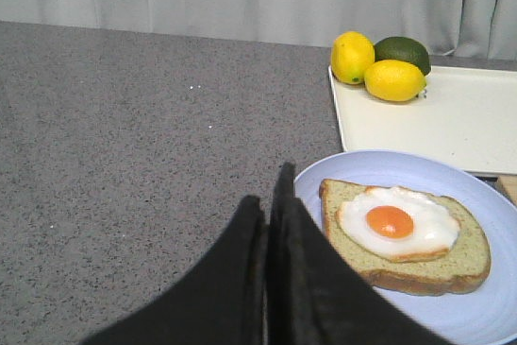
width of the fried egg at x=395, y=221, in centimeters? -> Around 9.0 centimeters
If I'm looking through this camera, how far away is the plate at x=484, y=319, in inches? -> Around 14.3 inches
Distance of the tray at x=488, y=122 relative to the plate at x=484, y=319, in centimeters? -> Around 32.2 centimeters
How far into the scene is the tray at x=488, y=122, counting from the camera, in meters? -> Around 0.619 meters
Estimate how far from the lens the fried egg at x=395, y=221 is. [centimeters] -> Around 40.0 centimeters
